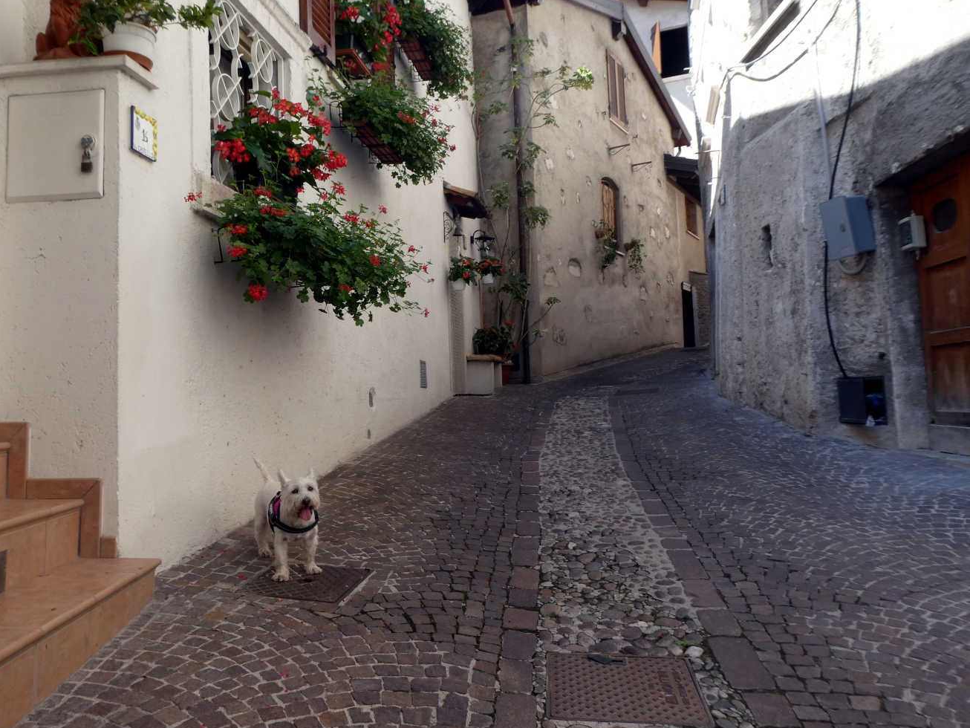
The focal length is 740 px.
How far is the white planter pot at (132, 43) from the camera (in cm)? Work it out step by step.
Edge pixels: (103, 34), (155, 43)
True size ≈ 27.9 cm
Size in pixels = sqrt((155 - 103)^2 + (43 - 34)^2) = 53 px
Depth = focal length * true size / size in pixels = 740 * 27.9 / 53 = 389.5 cm
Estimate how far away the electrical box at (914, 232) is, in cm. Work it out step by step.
Edge pixels: (912, 212), (912, 251)
True size ≈ 31.8 cm
Size in pixels = 251 - 212 = 39 px
Depth = focal length * true size / size in pixels = 740 * 31.8 / 39 = 603.4 cm
